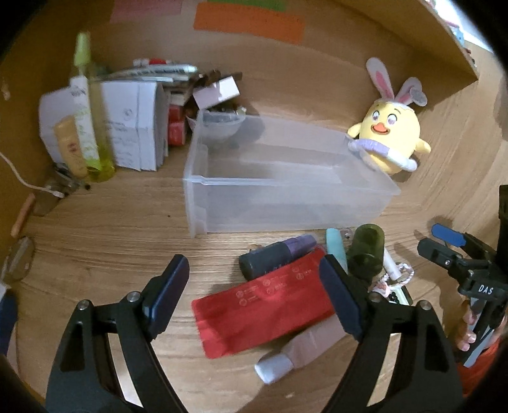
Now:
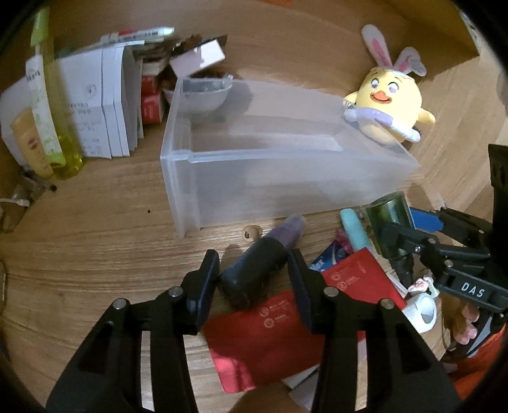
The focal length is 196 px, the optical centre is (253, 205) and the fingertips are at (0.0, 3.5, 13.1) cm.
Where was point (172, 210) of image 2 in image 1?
[187, 217]
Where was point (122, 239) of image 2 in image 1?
[146, 234]
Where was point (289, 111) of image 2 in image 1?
[294, 142]
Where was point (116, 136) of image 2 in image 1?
[146, 153]
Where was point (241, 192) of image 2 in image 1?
[242, 209]
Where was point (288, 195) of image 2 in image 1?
[284, 214]
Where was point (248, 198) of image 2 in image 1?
[248, 214]
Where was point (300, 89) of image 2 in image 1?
[306, 123]
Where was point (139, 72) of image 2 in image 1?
[167, 102]
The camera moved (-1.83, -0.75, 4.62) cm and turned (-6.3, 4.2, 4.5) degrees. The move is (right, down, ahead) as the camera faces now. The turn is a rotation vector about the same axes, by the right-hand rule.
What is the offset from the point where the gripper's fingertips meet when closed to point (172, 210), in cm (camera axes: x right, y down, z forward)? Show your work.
Match in image 1: (187, 217)
Lens distortion: too large to triangulate
Estimated depth ≈ 11.8 cm
Right of the camera ≈ -5.2 cm
Down from the camera ≈ 0.3 cm
From the fingertips = (right, down, depth) − fingertips = (-5.2, 0.3, 11.8) − (0.0, 3.5, 13.1) = (-5.2, -3.2, -1.3) cm
Is that point where the fingertips would close? no
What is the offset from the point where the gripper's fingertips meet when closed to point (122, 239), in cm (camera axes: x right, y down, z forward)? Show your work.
Match in image 1: (146, 234)
Lens distortion: large, but it has little effect on this depth
Corrected for the turn = (146, 234) rotated by (6.3, -4.2, -4.5) degrees = (130, 222)
Shift in y = 222 − 239 = -17 px
Pixels from centre = 222 − 205 = 17 px
Depth = (focal length × move down − pixels from centre × move ahead) ÷ shift = (196 × (-0.75) − 17 × 4.62) ÷ (-17) = (-147 − 78.54) ÷ (-17) = -225.54 ÷ (-17) = 13.3 cm
Right of the camera ≈ -10.8 cm
Down from the camera ≈ 2.8 cm
From the fingertips = (right, down, depth) − fingertips = (-10.8, 2.8, 13.3) − (0.0, 3.5, 13.1) = (-10.8, -0.7, 0.2) cm
Is that point where the fingertips would close? no
